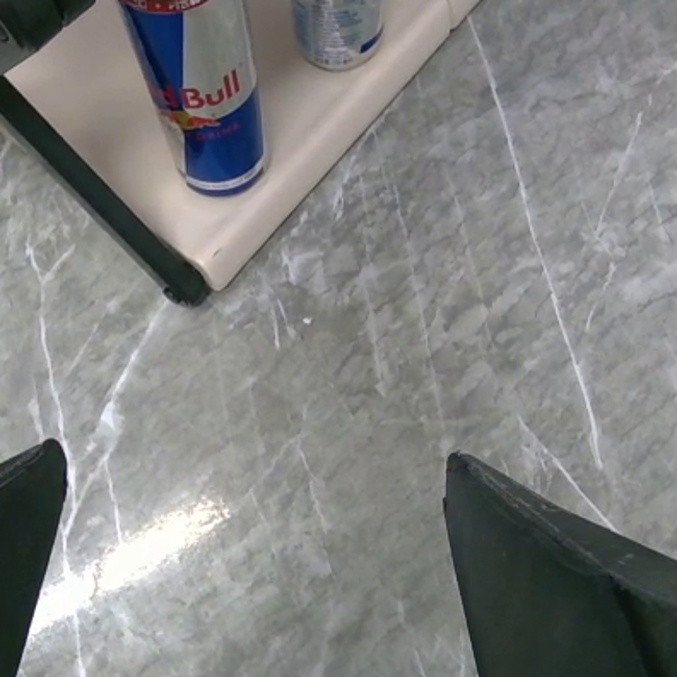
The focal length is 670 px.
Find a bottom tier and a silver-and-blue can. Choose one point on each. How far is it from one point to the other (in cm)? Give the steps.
Bottom tier: pixel (86, 86), depth ≈ 39.9 cm
Silver-and-blue can: pixel (337, 4), depth ≈ 35.2 cm
Offset across the image ≈ 14.8 cm
Depth offset = 39.9 - 35.2 = 4.7 cm
Straight-line distance = √(offset across the image² + depth offset²) = √(14.8² + 4.7²) = 15.5 cm
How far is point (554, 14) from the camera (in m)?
0.431
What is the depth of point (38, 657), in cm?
33.4
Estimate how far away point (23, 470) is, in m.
0.127
